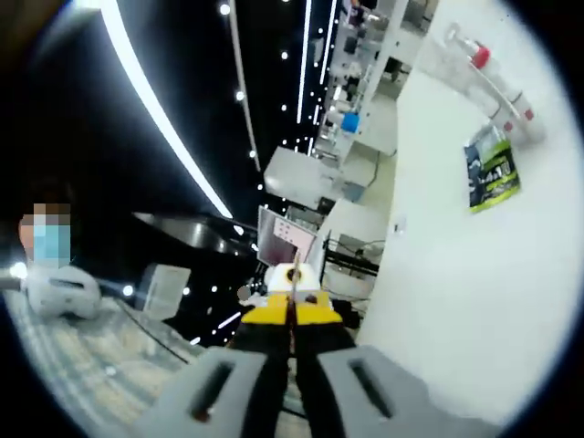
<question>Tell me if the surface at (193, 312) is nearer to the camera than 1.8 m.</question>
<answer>No.</answer>
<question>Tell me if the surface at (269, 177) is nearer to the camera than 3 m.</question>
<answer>No.</answer>
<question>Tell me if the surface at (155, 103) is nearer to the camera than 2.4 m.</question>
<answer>Yes.</answer>
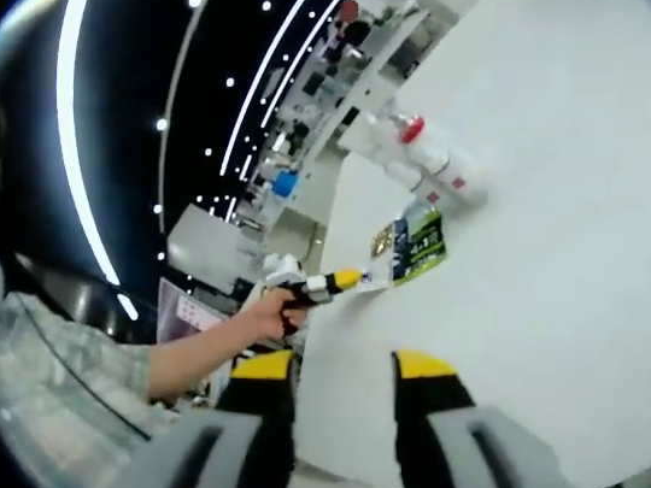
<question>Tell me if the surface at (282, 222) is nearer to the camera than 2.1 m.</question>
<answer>No.</answer>
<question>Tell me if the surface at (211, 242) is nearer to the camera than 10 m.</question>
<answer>Yes.</answer>
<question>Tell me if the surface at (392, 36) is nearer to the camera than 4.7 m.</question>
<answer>Yes.</answer>
